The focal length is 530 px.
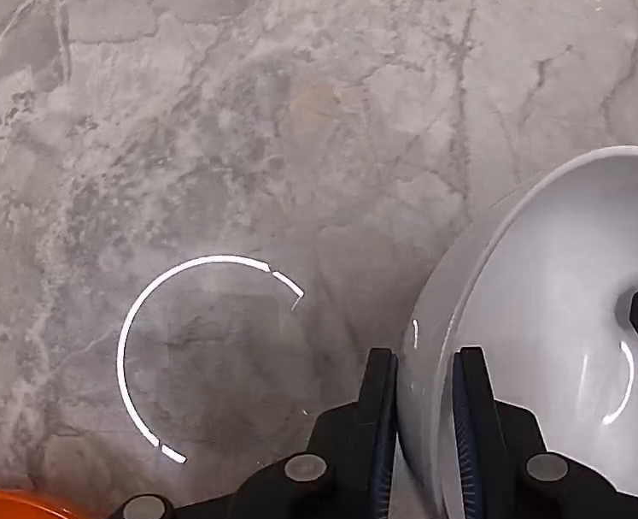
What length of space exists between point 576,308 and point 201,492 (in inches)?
5.96

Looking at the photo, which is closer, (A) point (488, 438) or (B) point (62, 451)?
(A) point (488, 438)

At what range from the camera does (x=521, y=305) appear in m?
0.13

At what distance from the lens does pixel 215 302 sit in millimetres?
199

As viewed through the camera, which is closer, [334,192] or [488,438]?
[488,438]

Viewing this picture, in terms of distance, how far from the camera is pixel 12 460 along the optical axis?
0.577ft

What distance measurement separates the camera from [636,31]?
257mm

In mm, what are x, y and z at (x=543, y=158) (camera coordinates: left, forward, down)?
(-106, 231, -48)

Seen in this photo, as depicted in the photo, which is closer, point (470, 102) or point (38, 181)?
point (38, 181)

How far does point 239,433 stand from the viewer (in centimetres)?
19.4

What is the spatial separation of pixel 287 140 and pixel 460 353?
0.13 metres

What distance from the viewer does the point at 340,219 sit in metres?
0.21

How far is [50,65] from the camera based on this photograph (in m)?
0.20

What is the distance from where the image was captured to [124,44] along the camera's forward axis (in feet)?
0.67

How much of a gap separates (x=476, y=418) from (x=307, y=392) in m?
0.12

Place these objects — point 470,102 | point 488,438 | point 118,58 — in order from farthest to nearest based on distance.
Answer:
point 470,102
point 118,58
point 488,438

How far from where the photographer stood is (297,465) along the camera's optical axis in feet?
0.26

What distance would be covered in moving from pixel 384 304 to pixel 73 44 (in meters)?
0.17

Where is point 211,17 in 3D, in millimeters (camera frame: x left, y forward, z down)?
(51, 211, -103)

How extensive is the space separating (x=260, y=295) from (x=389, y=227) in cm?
5.9

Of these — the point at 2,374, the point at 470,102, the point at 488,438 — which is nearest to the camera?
the point at 488,438

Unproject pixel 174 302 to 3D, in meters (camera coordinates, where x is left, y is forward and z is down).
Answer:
(0.055, 0.196, 0.016)

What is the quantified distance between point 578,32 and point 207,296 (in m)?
0.23
